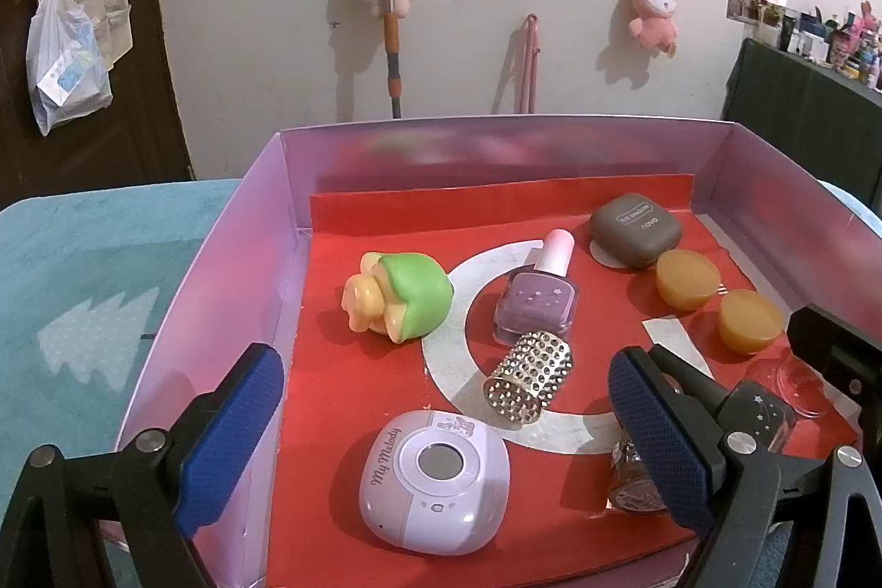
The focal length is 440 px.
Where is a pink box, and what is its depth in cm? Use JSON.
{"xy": [240, 290], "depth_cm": 16.5}
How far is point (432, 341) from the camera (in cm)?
19.5
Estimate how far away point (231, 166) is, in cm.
127.4
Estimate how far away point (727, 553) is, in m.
0.039
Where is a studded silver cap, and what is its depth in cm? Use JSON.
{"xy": [523, 385], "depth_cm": 14.7}
